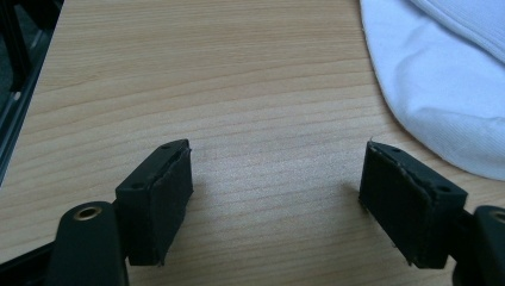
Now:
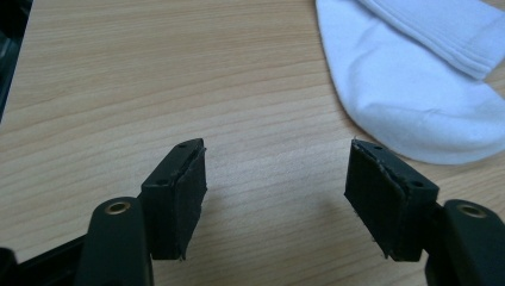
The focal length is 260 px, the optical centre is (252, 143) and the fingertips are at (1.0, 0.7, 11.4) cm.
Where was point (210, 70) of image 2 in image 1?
[245, 63]
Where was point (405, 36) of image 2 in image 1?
[460, 37]
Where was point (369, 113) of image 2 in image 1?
[422, 118]
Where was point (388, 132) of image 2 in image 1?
[444, 140]
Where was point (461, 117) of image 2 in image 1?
out of view
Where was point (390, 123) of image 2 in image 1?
[446, 130]
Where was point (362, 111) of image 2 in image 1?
[413, 115]
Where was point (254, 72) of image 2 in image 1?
[291, 67]
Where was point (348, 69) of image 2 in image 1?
[395, 70]
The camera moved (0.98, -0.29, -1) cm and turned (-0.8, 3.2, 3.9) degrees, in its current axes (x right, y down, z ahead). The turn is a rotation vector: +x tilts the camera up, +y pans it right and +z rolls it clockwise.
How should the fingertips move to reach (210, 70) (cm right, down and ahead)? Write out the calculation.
Match in image 1: (245, 63)
Lens distortion: small
Corrected for the turn = (245, 63) rotated by (0.8, -3.2, -3.9) degrees = (225, 60)
Shift in x = 225 - 210 = 15 px
Pixels from centre = 225 - 252 = -27 px
Depth = (focal length * move right - pixels from centre * move ahead) / shift = (260 * 0.98 - (-27) * (-1)) / 15 = (254.8 - 27) / 15 = 227.8 / 15 = 15.2 cm
Right of the camera = (x - centre x) * depth / focal length = (210 - 252) * 15.2 / 260 = -2.5 cm
Down from the camera = (y - centre y) * depth / focal length = (70 - 143) * 15.2 / 260 = -4.3 cm
Offset = (right, down, depth) - fingertips = (-2.5, -4.3, 15.2) - (1.0, 0.7, 11.4) = (-3.5, -5.0, 3.8) cm
Between the fingers? no
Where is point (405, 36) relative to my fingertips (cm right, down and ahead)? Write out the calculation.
Match in image 1: (460, 37)
Lens distortion: small
Corrected for the turn = (460, 37) rotated by (0.8, -3.2, -3.9) degrees = (431, 24)
Shift in x = 431 - 405 = 26 px
Pixels from centre = 431 - 252 = 179 px
Depth = (focal length * move right - pixels from centre * move ahead) / shift = (260 * 0.98 - 179 * (-1)) / 26 = (254.8 - (-179)) / 26 = 433.8 / 26 = 16.7 cm
Right of the camera = (x - centre x) * depth / focal length = (405 - 252) * 16.7 / 260 = 9.8 cm
Down from the camera = (y - centre y) * depth / focal length = (36 - 143) * 16.7 / 260 = -6.9 cm
Offset = (right, down, depth) - fingertips = (9.8, -6.9, 16.7) - (1.0, 0.7, 11.4) = (8.8, -7.6, 5.3) cm
Between the fingers? no
